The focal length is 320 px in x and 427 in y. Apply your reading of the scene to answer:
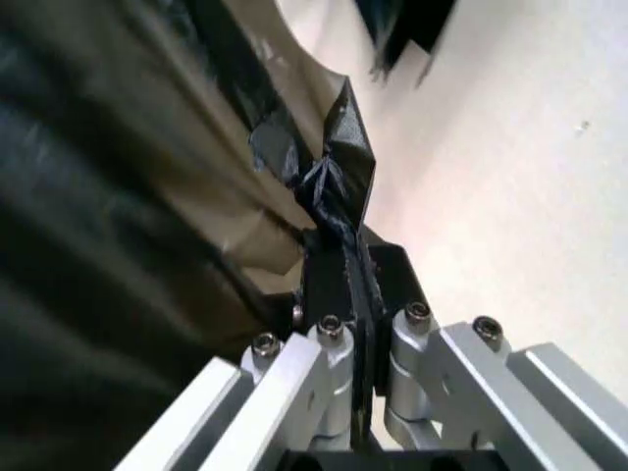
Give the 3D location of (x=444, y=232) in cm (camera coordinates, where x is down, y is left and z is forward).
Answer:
(-0.5, -14.4, 33.8)

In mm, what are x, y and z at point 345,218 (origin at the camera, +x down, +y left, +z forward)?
(-6, -15, 132)

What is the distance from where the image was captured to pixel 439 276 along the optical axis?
1.157 ft

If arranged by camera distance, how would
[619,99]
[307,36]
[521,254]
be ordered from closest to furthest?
1. [619,99]
2. [521,254]
3. [307,36]

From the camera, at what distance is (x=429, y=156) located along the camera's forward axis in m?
0.336

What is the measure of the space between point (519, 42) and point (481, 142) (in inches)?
2.59

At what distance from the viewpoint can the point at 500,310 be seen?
1.023 ft

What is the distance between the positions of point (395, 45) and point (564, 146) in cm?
17.1

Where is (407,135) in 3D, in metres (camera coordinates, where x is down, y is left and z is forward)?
(-0.084, -0.107, 0.349)

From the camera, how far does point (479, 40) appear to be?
28.1 cm

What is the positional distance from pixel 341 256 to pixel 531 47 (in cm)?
24.5

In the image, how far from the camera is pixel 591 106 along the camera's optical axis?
0.772ft

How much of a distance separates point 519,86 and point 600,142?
65 millimetres

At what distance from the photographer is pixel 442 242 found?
0.343 m

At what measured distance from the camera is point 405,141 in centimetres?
35.2

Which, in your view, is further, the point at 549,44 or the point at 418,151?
the point at 418,151

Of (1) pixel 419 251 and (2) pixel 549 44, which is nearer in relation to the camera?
(2) pixel 549 44

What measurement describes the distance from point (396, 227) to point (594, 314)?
18.6 cm

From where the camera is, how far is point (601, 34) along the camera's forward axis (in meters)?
0.224

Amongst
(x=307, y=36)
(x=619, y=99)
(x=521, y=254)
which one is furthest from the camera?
(x=307, y=36)

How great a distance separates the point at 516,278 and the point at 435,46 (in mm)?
183

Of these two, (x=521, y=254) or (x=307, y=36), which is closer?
(x=521, y=254)

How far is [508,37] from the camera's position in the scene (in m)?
0.265
